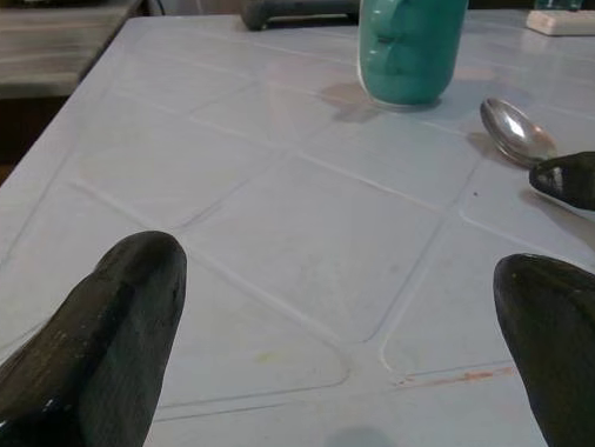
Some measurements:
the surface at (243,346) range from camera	168 millimetres
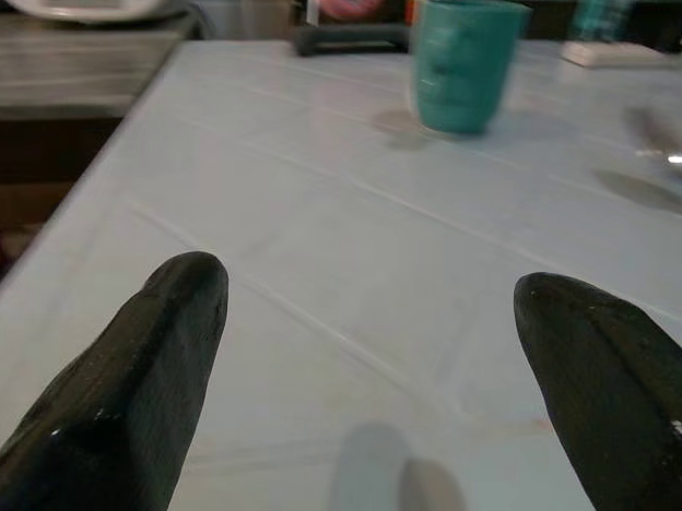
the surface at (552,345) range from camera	85 millimetres
